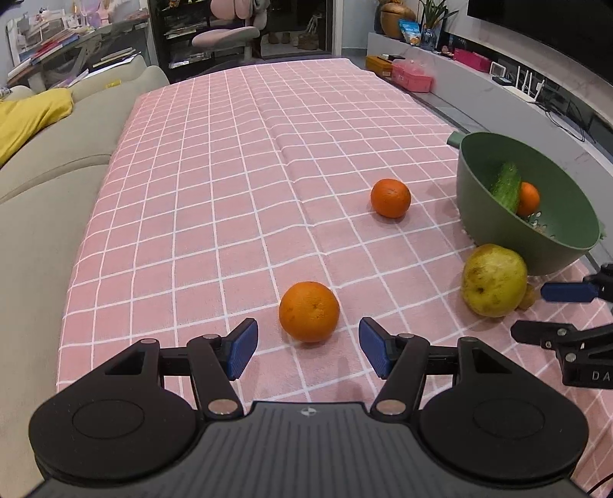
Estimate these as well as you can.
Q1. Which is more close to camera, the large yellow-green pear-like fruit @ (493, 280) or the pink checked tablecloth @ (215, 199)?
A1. the large yellow-green pear-like fruit

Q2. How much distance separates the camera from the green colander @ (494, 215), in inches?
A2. about 8.4 in

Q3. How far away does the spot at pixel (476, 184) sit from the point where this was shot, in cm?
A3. about 22.0 cm

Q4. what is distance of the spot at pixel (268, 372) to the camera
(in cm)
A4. about 19.3 cm

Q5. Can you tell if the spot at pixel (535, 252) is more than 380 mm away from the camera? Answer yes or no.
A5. no

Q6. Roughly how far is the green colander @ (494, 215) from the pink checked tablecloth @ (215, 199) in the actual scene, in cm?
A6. about 29.8 cm

